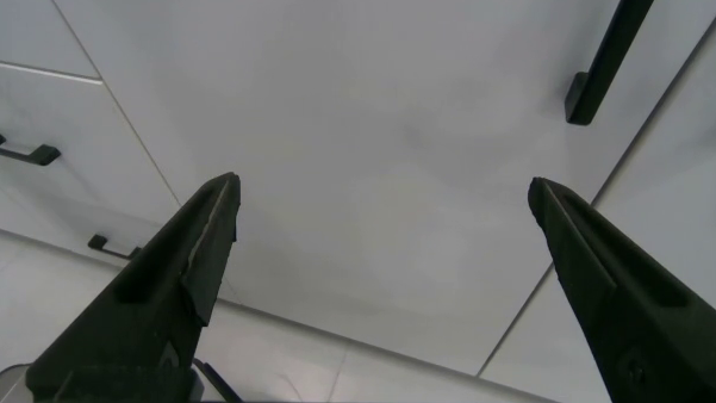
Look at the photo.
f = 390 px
Range to the spot at pixel (226, 358)? Measure in millimeters. Format: JSON
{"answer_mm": 703}
Quick one: depth of the spot at pixel (0, 18)? Measure in millimeters. Format: JSON
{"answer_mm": 324}
How far is the spot at pixel (6, 199) from me, looking through this camera? Measure in millimeters. Format: JSON
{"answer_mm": 638}
Quick one: depth of the spot at pixel (242, 7)? Measure in millimeters. Format: JSON
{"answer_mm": 248}
What's the distance from my viewpoint to the spot at pixel (306, 290)? Measure in millimeters. Format: JSON
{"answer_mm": 537}
Camera-to-spot at pixel (703, 155) range? Measure in millimeters. Format: JSON
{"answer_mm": 235}
Give me the range from the camera to the spot at pixel (19, 200). Measure in millimeters. Format: JSON
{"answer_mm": 626}
